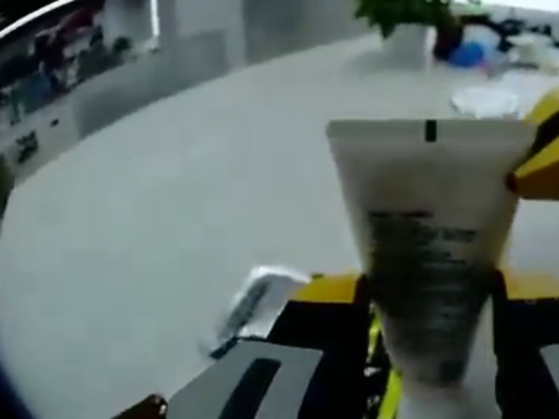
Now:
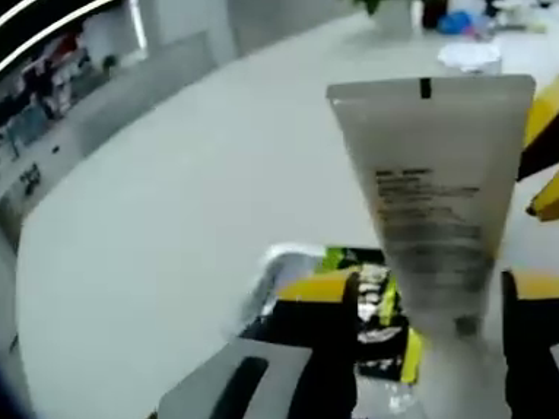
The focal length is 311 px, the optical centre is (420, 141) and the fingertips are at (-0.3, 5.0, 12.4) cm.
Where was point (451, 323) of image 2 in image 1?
[434, 368]
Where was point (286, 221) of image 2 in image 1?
[275, 240]
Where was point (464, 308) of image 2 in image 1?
[449, 353]
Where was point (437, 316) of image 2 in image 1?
[420, 359]
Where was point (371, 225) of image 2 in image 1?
[360, 258]
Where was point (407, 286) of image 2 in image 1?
[392, 329]
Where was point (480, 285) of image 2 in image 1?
[467, 330]
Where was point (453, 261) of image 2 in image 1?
[442, 305]
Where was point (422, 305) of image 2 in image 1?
[406, 348]
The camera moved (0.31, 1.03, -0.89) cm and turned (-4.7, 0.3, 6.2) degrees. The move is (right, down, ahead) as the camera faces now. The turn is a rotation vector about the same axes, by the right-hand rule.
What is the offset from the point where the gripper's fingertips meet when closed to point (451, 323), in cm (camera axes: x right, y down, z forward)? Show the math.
In image 1: (434, 368)
Lens distortion: too large to triangulate
Estimated depth: about 15.8 cm
Right of the camera: about 1.8 cm
Down from the camera: about 10.6 cm
Offset = (right, down, depth) - fingertips = (1.8, 10.6, 15.8) - (-0.3, 5.0, 12.4) = (2.1, 5.6, 3.4) cm
Between the fingers? no
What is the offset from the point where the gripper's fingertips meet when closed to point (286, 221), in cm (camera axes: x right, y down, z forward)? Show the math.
In image 1: (275, 240)
Lens distortion: too large to triangulate
Estimated depth: about 29.9 cm
Right of the camera: about -14.1 cm
Down from the camera: about 8.5 cm
Offset = (right, down, depth) - fingertips = (-14.1, 8.5, 29.9) - (-0.3, 5.0, 12.4) = (-13.8, 3.5, 17.5) cm
Between the fingers? no
